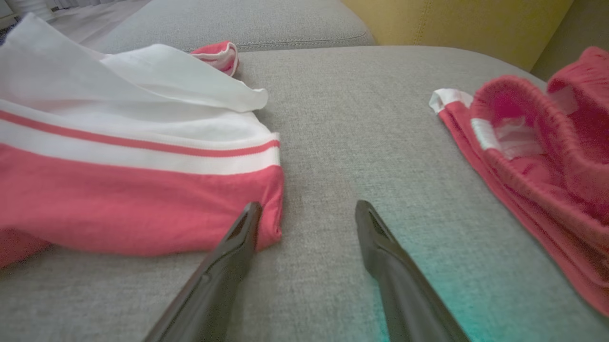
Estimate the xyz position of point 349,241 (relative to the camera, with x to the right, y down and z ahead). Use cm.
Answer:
(1.8, 2.1, 9.6)

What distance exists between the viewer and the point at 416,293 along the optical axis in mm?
65

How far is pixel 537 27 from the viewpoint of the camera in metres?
0.39

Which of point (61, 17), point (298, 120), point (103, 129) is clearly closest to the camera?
point (103, 129)

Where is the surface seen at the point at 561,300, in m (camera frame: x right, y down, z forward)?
(0.095, 0.041, 0.082)

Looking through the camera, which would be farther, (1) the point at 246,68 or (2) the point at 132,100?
(1) the point at 246,68

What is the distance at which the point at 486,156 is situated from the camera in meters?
0.11

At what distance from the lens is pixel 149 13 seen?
47.3 cm

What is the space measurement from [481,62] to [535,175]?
207mm

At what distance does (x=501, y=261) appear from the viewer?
0.09 meters

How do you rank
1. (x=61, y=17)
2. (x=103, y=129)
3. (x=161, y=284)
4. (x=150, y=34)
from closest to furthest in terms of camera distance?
1. (x=161, y=284)
2. (x=103, y=129)
3. (x=150, y=34)
4. (x=61, y=17)

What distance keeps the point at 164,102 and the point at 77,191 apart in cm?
5.6

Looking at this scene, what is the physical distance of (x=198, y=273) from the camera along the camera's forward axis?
6.8cm

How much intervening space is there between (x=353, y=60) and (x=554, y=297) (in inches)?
8.88

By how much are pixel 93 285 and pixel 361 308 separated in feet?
0.32

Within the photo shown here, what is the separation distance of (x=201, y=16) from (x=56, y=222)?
492mm

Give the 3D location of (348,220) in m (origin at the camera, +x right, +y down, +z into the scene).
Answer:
(0.019, 0.013, 0.102)

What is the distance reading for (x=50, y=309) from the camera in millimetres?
78

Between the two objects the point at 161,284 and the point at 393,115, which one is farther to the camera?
the point at 393,115

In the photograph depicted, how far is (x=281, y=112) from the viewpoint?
0.15 meters

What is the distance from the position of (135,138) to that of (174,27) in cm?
43.0

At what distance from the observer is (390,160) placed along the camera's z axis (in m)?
0.13
